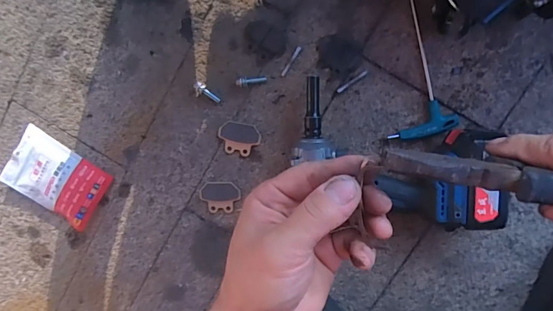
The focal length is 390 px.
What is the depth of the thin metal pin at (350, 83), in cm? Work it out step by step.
Edges: (336, 92), (368, 71)
Real size ≈ 4.9 cm
Size in pixels = sqrt((368 - 336)^2 + (92 - 71)^2) = 38 px
Depth = focal length * real size / size in pixels = 390 * 4.9 / 38 = 50.3 cm
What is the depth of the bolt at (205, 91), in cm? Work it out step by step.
Edges: (194, 90), (220, 99)
Real size ≈ 3.7 cm
Size in pixels = sqrt((220 - 194)^2 + (99 - 90)^2) = 28 px
Depth = focal length * real size / size in pixels = 390 * 3.7 / 28 = 51.5 cm
